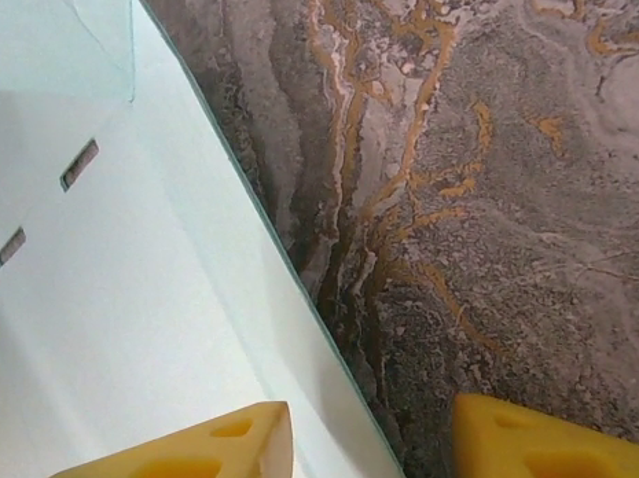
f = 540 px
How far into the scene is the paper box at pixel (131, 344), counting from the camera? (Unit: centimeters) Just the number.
14.8

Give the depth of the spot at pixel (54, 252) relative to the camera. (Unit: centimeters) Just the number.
16.3

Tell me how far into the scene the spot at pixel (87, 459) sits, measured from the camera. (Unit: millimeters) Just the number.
166

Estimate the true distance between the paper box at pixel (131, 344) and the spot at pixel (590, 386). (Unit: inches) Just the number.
4.4

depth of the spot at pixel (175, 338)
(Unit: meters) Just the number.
0.138

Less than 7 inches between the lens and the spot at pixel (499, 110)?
Yep.

